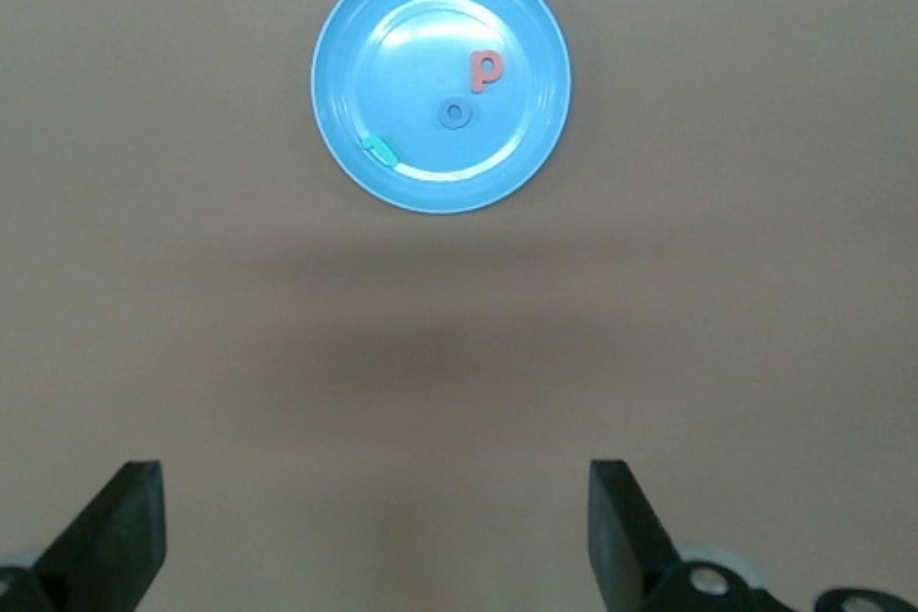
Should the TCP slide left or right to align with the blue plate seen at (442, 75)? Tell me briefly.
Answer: From what I can see, right.
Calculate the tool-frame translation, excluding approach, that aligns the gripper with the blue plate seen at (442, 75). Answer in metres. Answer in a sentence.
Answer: It's 0.023 m to the right and 0.127 m up in the gripper's frame.
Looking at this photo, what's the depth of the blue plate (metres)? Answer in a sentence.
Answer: The blue plate sits about 0.563 m away.
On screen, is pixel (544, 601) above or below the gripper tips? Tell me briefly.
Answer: Pixel (544, 601) appears below the gripper tips in the photo.
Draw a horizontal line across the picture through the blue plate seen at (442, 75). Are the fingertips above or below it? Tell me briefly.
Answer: In the picture, the fingertips are below the blue plate seen at (442, 75).
